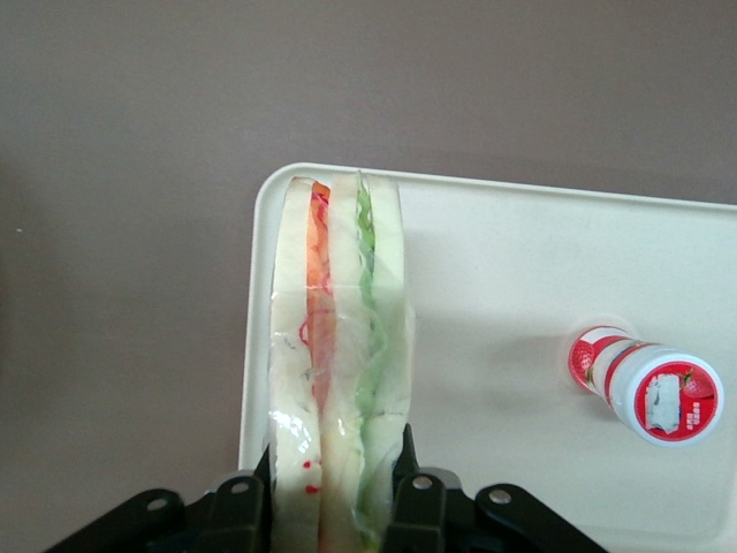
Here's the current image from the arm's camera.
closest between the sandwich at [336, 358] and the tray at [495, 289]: sandwich
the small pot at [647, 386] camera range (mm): 235
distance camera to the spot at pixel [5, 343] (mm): 326
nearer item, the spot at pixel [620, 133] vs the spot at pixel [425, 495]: spot at pixel [425, 495]
